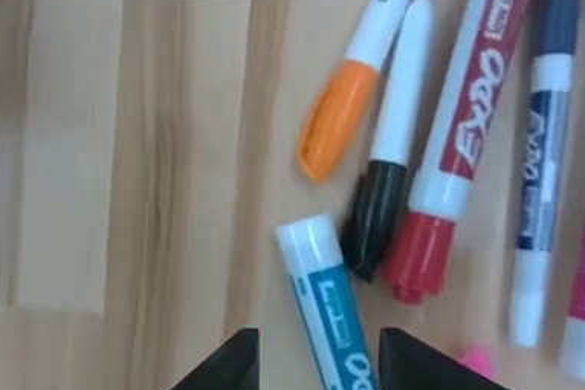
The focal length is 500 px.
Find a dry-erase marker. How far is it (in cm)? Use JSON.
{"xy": [367, 233], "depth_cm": 15.7}
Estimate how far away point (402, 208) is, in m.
0.160
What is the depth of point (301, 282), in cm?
15.4
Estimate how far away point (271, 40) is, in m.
0.163
